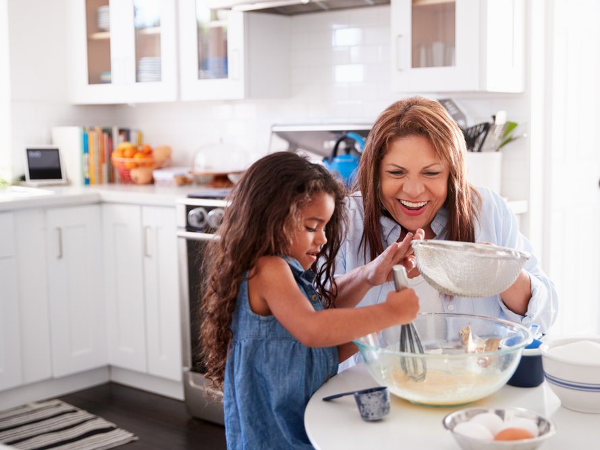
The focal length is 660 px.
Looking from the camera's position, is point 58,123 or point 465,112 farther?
point 58,123

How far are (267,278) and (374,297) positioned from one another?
0.49 m

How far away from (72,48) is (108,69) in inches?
13.0

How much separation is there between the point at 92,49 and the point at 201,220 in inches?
62.8

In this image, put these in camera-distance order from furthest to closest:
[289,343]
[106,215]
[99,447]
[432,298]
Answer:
[106,215] → [99,447] → [432,298] → [289,343]

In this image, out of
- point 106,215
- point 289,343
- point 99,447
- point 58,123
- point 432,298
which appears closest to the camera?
point 289,343

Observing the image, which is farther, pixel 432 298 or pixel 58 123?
pixel 58 123

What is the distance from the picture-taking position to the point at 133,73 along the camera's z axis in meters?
3.57

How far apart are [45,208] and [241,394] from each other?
222 cm

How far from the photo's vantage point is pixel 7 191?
3.40 meters

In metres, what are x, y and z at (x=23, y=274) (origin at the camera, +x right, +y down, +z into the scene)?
(-1.26, 0.23, 3.03)

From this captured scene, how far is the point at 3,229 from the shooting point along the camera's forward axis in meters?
2.94

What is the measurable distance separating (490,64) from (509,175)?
519 mm

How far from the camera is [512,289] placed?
1411mm

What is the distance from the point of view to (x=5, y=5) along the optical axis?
360 centimetres

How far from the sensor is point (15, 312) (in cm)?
300

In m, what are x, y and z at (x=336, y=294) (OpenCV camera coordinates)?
(0.08, 0.15, 1.42)

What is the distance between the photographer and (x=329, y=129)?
3.18 metres

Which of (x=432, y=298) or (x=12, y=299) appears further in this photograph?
(x=12, y=299)

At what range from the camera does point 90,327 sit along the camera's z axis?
3277mm

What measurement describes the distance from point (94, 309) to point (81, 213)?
481 mm

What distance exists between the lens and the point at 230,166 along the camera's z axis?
3.38 m

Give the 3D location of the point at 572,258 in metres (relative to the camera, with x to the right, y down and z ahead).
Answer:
(1.28, 0.16, 3.06)
